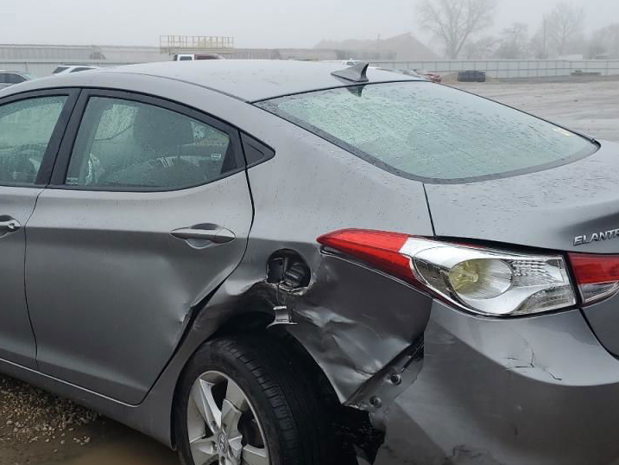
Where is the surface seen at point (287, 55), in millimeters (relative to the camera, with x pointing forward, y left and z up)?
(73933, 1799, 14276)

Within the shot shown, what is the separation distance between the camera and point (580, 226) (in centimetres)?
259

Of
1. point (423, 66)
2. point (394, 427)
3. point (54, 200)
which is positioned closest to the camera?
point (394, 427)

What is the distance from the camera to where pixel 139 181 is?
3377mm

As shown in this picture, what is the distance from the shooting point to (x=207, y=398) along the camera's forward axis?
3.06 meters

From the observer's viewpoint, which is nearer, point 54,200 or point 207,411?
point 207,411

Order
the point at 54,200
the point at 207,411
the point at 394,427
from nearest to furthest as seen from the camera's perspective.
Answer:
the point at 394,427
the point at 207,411
the point at 54,200

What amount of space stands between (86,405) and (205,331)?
2.82 feet

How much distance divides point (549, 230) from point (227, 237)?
1020 millimetres

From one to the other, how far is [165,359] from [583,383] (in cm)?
144

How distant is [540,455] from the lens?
2.50 meters

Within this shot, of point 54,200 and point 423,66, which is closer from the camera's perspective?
point 54,200

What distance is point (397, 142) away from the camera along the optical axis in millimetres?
3104

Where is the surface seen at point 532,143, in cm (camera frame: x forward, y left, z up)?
(340, -82, 32)

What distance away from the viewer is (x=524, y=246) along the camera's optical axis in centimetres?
251

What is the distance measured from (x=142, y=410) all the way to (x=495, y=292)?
1.50 metres

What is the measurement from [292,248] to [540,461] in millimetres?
947

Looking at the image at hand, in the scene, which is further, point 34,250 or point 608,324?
point 34,250

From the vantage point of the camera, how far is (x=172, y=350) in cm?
316

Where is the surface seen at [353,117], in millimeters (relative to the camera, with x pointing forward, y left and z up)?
(3271, -155, 411)

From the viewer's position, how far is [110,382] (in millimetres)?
3420

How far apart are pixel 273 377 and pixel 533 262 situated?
0.88 metres

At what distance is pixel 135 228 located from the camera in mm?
3242
